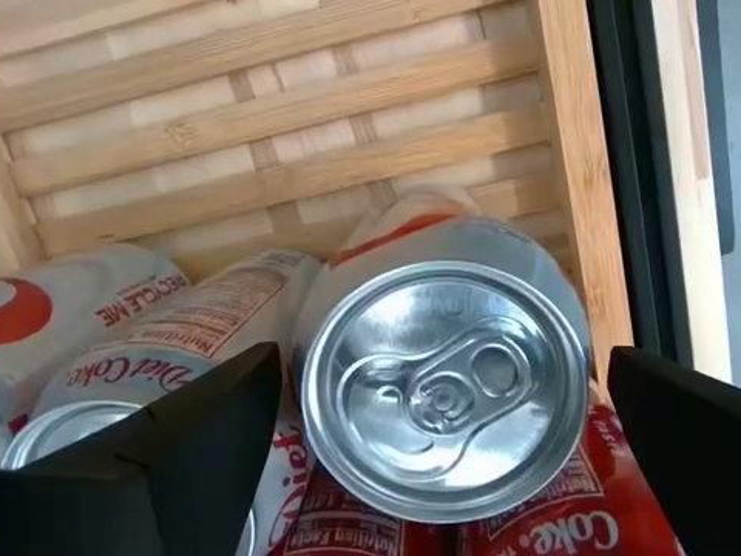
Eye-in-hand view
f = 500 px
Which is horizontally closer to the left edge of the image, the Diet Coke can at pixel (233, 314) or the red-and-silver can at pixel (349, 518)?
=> the Diet Coke can
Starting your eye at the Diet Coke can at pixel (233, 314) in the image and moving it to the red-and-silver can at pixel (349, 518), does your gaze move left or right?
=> right
